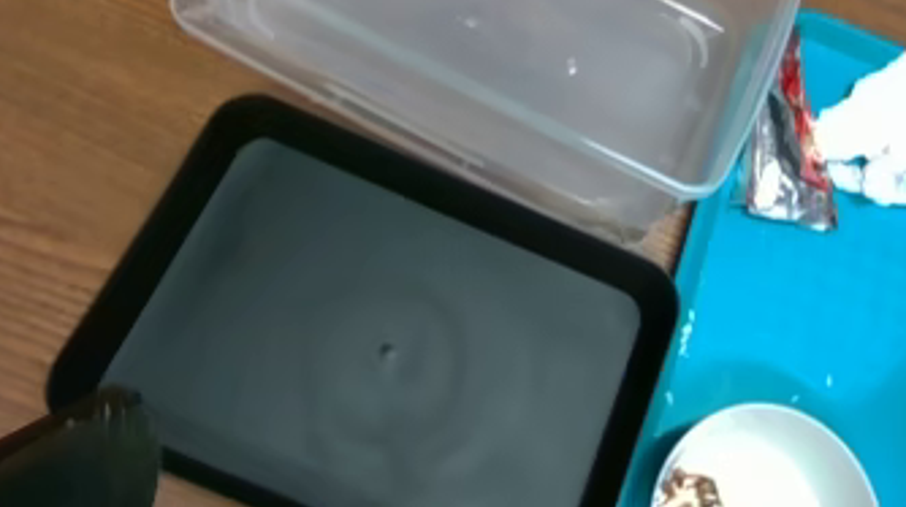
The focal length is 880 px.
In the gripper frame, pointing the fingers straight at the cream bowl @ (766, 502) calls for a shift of 9.8 cm right and 31.0 cm down.
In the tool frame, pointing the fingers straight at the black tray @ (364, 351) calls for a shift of 11.4 cm left and 24.0 cm down.
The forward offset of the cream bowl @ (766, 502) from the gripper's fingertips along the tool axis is 25.7 cm.
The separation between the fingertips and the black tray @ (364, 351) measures 39.7 cm.
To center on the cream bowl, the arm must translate right.
